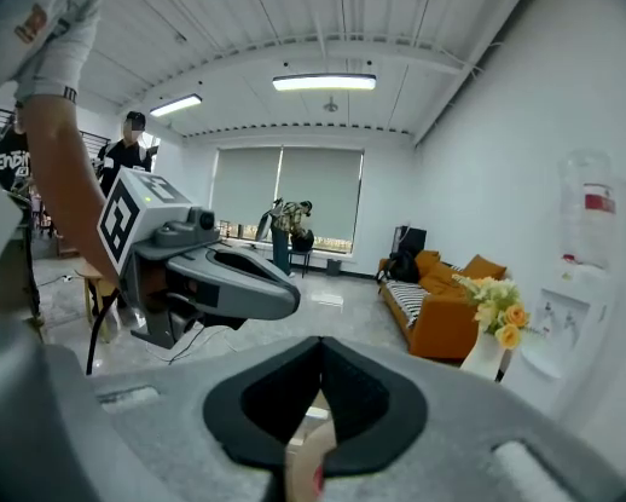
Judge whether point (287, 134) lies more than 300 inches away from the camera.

no

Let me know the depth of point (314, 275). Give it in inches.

137.4 inches

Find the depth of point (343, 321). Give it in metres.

1.801 metres

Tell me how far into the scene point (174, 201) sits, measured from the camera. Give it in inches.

6.1 inches

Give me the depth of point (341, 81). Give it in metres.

1.624 metres

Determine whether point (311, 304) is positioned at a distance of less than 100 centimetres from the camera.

no

